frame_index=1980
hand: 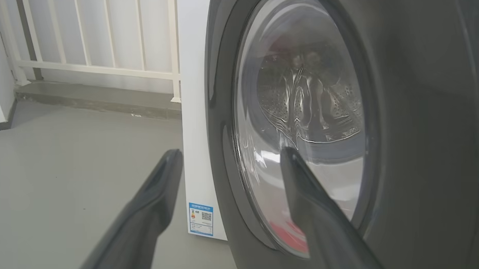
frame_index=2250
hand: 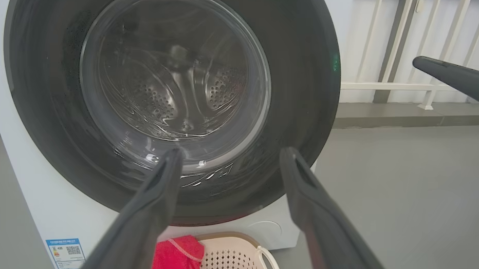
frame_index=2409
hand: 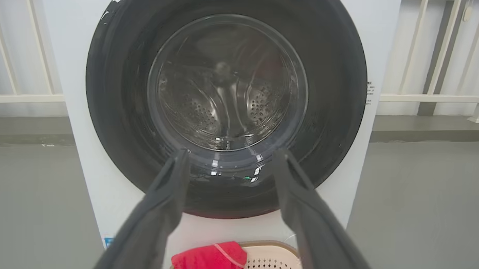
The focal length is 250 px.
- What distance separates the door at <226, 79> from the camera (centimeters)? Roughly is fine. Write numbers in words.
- forty-eight centimetres
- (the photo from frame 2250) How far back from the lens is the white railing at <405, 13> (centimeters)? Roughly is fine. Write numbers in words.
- one hundred twenty-eight centimetres
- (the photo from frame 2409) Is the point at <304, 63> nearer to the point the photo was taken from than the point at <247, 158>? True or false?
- true
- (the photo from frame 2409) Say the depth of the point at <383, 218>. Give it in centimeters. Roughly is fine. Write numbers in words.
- eighty-eight centimetres
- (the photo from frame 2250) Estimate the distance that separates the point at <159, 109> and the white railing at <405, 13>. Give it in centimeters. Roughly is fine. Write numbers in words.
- one hundred forty-two centimetres
